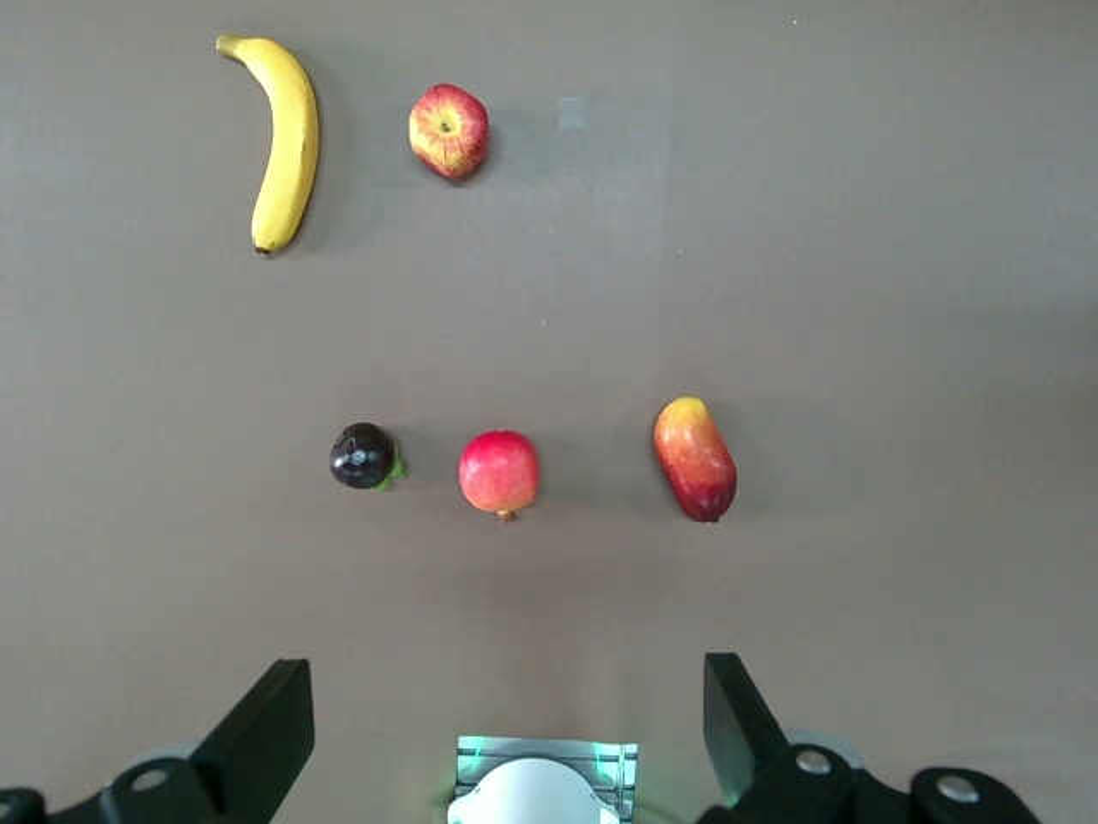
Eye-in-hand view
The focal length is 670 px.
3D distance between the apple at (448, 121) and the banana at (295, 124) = 143 millimetres
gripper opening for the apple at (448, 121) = 70 millimetres
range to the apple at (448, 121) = 555 millimetres
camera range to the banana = 583 millimetres
